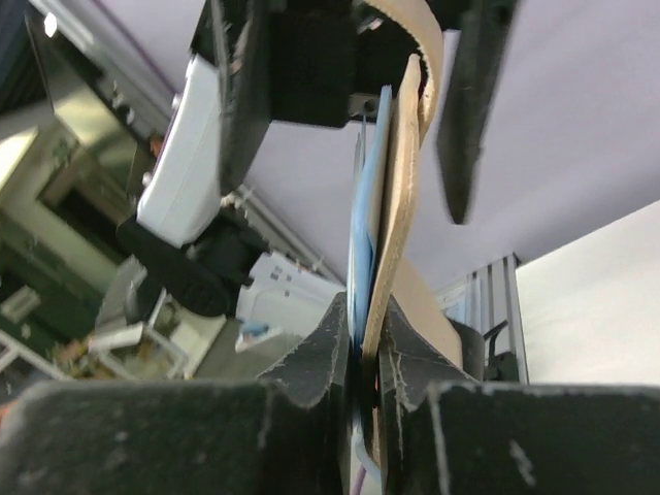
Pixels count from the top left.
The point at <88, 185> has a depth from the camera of 5.200 m.
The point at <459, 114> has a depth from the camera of 0.156 m.
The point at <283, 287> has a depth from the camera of 0.443 m.
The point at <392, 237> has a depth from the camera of 0.091 m.
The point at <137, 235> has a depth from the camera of 0.415 m.
